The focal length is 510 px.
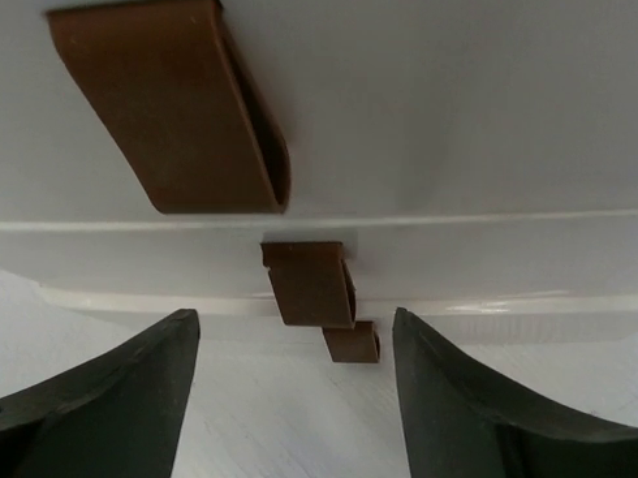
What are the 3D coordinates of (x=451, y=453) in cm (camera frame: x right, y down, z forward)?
(2.4, 3.9, 8.9)

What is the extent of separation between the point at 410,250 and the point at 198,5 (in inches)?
3.31

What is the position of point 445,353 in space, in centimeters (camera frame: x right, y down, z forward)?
(2.7, 2.5, 10.8)

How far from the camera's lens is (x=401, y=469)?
0.227m

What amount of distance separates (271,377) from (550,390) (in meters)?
0.131

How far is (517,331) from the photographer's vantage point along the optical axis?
0.208m

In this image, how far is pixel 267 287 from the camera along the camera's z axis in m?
0.168

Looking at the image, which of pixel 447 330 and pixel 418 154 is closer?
pixel 418 154

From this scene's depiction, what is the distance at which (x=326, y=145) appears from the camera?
8.0cm

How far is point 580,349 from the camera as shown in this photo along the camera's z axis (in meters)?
0.231

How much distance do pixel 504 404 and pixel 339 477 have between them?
0.173 meters

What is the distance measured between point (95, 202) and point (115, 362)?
34mm

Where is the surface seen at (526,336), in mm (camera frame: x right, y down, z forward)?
(89, 42, 217)

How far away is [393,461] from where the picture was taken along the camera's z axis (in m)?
0.229

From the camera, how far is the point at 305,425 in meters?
0.242

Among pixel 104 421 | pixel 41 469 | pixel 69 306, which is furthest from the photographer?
pixel 69 306

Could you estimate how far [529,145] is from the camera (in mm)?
77

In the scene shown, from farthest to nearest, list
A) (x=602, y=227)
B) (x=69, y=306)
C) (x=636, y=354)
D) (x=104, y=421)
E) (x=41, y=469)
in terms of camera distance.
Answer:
(x=636, y=354) → (x=69, y=306) → (x=602, y=227) → (x=104, y=421) → (x=41, y=469)

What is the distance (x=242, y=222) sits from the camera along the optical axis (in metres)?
0.113

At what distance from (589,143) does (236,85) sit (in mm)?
53

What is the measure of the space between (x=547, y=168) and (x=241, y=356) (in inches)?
8.05

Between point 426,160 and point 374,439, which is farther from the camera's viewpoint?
point 374,439
